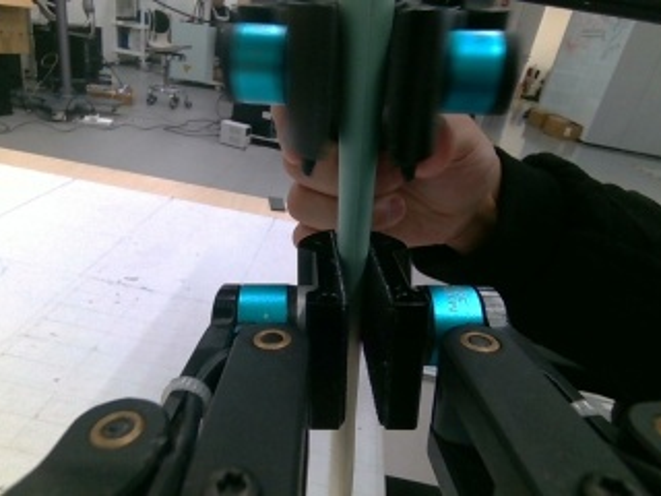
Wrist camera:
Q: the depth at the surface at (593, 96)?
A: Measured from the camera, the surface at (593, 96) is 561.7 centimetres away.
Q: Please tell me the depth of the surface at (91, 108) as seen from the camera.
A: Looking through the camera, the surface at (91, 108) is about 309.5 centimetres away.
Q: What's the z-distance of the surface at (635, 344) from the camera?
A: In this image, the depth of the surface at (635, 344) is roughly 25.7 centimetres.
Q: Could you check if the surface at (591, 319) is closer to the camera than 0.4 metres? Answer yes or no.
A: yes
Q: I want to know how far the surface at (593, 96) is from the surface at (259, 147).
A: Straight-line distance, the surface at (593, 96) to the surface at (259, 147): 460.7 centimetres.
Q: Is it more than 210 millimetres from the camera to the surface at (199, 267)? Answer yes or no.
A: yes
